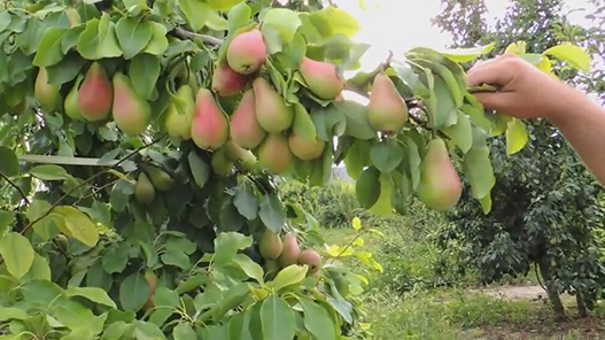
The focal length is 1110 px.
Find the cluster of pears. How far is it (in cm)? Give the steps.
Location: (287, 253)
Endpoints: (258, 242), (320, 264)
Size in pixels = √((320 - 258)² + (264 - 242)²) = 66 px
Real size ≈ 11.3 cm
Depth = focal length · real size / size in pixels = 1110 · 11.3 / 66 = 190.0 cm
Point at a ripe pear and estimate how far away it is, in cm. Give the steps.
Location: (439, 178)
Endpoints: (435, 138), (441, 209)
Size in pixels = √((441 - 435)² + (209 - 138)²) = 71 px
Real size ≈ 8.5 cm
Depth = focal length · real size / size in pixels = 1110 · 8.5 / 71 = 132.9 cm
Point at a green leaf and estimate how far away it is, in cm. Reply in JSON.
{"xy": [319, 324], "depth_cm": 137.1}
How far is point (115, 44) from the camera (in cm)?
136.0
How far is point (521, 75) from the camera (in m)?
1.364
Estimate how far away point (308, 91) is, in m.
1.305
